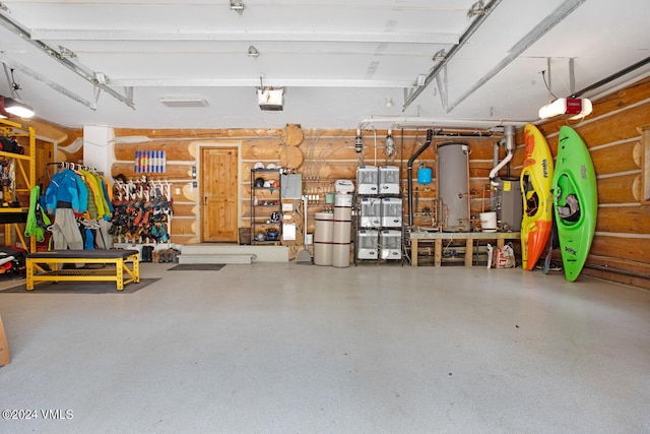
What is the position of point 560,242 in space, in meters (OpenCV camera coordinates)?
(4.15, 0.45, 5.59)

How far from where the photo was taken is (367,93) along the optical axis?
17.6 ft

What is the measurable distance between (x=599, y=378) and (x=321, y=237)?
4867 mm

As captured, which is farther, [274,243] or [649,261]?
[274,243]

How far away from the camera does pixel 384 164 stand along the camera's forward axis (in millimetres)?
7469

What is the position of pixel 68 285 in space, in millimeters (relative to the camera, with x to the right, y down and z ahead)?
(-3888, 1032, 4801)

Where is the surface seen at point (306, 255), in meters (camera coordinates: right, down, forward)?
(-0.42, 0.86, 7.02)

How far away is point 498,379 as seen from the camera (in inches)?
84.2

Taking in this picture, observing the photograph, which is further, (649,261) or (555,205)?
(555,205)

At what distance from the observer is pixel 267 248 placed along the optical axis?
7086mm

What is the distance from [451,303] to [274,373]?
258 centimetres

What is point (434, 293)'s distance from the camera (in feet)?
14.5

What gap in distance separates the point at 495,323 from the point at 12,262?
24.3 ft

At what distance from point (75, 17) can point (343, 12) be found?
2.72 m

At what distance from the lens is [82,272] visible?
16.1 ft

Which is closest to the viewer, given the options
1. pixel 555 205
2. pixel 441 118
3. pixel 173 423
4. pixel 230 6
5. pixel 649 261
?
pixel 173 423

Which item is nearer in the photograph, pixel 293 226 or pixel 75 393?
pixel 75 393

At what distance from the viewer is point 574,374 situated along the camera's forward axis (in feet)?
7.26

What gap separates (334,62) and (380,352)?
140 inches

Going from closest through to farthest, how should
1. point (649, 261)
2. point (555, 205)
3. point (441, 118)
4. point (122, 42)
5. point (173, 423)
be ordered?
point (173, 423)
point (122, 42)
point (649, 261)
point (555, 205)
point (441, 118)

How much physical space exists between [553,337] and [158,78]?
5.85 m

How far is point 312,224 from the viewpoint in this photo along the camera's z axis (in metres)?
7.48

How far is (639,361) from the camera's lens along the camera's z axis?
2.43m
